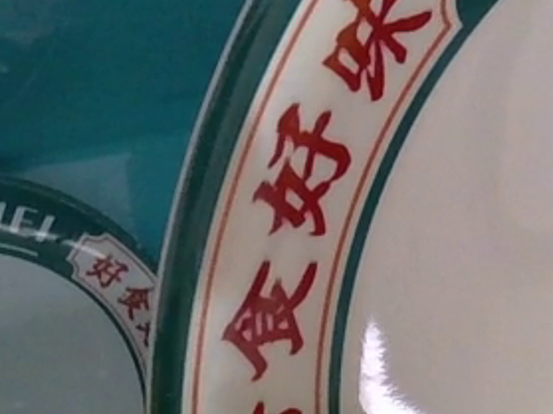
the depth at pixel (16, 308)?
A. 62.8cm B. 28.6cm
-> B
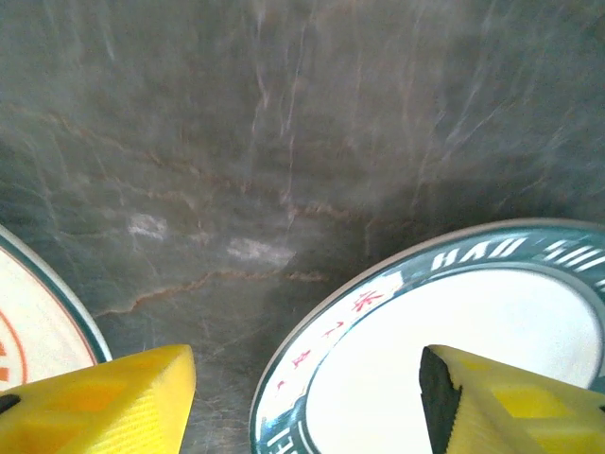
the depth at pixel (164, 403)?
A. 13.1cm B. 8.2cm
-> B
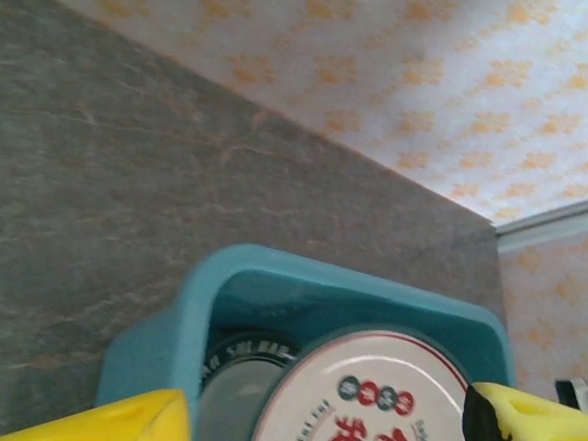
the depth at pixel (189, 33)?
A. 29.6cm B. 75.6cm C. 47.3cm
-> C
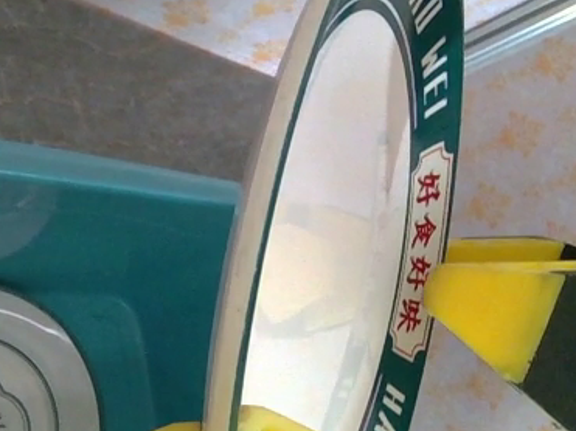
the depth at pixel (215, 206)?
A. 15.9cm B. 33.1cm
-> B
